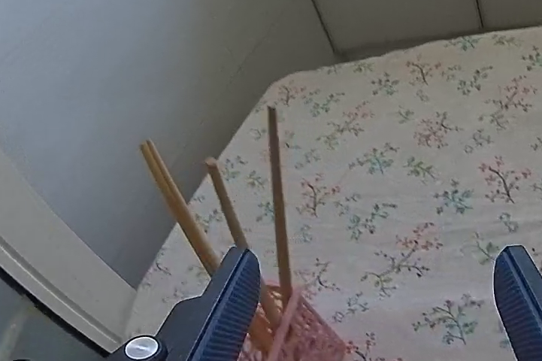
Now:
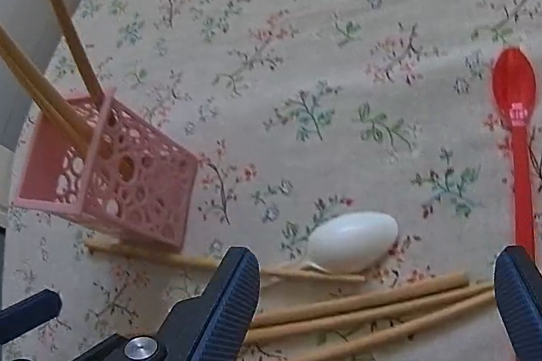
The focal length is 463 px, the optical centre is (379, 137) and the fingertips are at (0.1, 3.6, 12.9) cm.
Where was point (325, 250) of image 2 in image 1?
out of view
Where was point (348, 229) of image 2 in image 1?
out of view
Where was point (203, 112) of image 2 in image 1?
[352, 304]
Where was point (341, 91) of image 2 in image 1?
[483, 305]
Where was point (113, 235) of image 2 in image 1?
out of view
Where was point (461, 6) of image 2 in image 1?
out of view
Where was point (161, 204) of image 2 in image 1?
out of view
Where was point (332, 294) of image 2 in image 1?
out of view
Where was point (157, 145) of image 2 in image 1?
[305, 324]
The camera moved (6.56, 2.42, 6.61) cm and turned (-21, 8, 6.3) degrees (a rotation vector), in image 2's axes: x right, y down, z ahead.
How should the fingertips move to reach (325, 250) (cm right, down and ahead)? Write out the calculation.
Same point in image 1: out of view, so can't triangulate
Depth by eye ≈ 25.8 cm
Right of the camera ≈ -3.1 cm
Down from the camera ≈ 6.5 cm
Offset = (right, down, depth) - fingertips = (-3.1, 6.5, 25.8) - (0.1, 3.6, 12.9) = (-3.2, 2.9, 12.9) cm
Between the fingers? no
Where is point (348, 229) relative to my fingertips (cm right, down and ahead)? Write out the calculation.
Same point in image 1: out of view, so can't triangulate
Depth by eye ≈ 26.1 cm
Right of the camera = (x - centre x) × depth / focal length = (348 - 379) × 26.1 / 463 = -1.7 cm
Down from the camera = (y - centre y) × depth / focal length = (229 - 137) × 26.1 / 463 = 5.2 cm
Offset = (right, down, depth) - fingertips = (-1.7, 5.2, 26.1) - (0.1, 3.6, 12.9) = (-1.8, 1.6, 13.2) cm
Between the fingers? no
